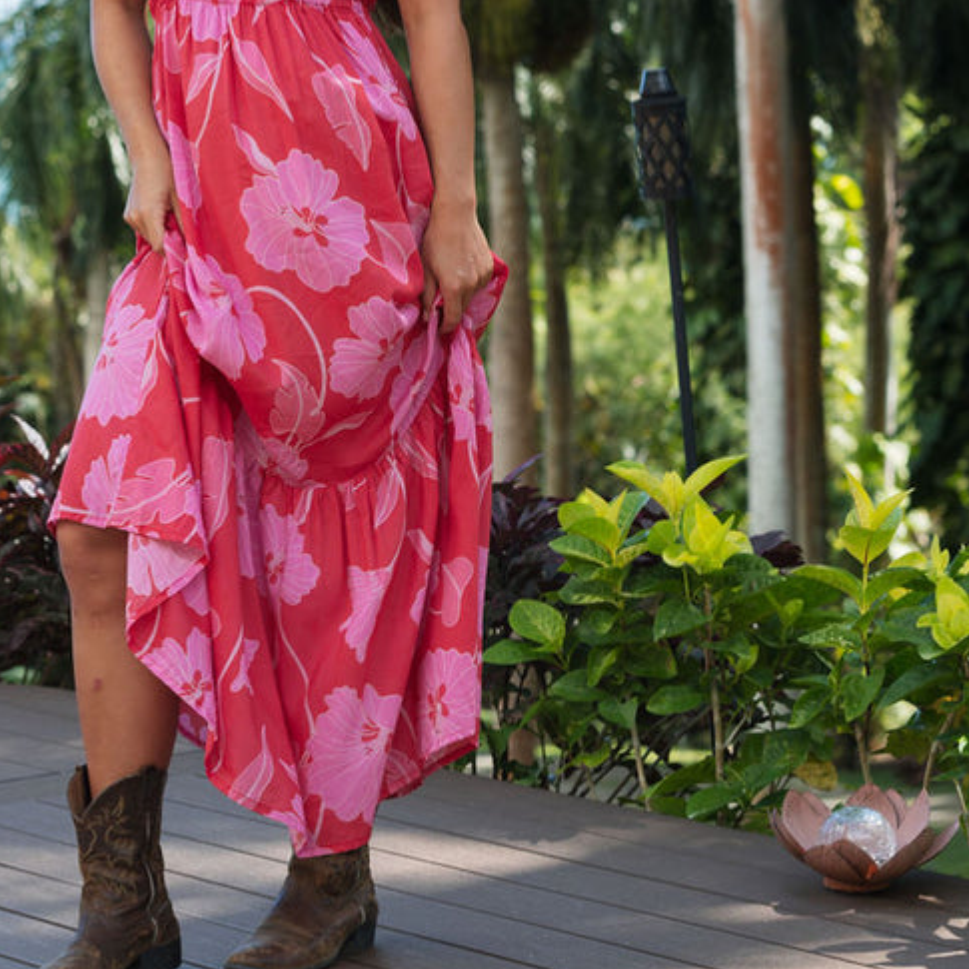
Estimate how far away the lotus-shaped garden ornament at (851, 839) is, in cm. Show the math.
Edges: (771, 825), (958, 825)
Actual size: about 22.1 cm
Size in the image = 958 - 771 = 187 px
Focal length: about 2510 px
Depth = focal length * actual size / size in the image = 2510 * 22.1 / 187 = 296.6 cm
